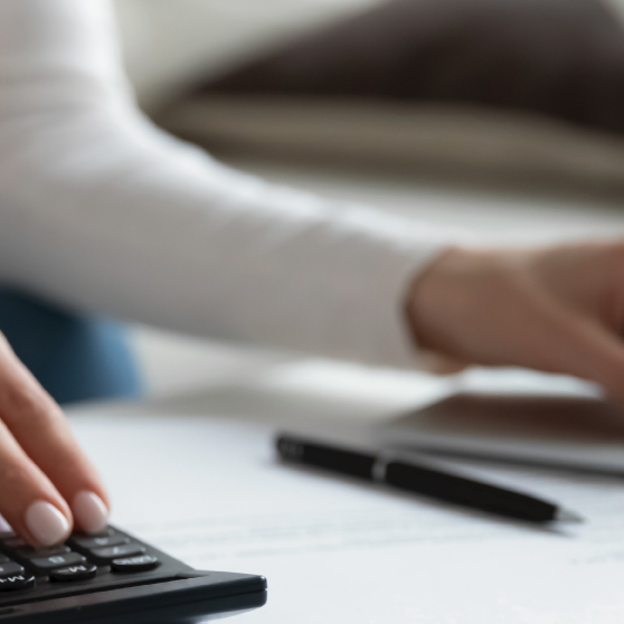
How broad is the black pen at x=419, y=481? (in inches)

0.4 inches

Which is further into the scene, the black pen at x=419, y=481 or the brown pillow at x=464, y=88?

The brown pillow

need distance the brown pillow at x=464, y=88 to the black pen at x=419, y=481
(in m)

0.957 metres

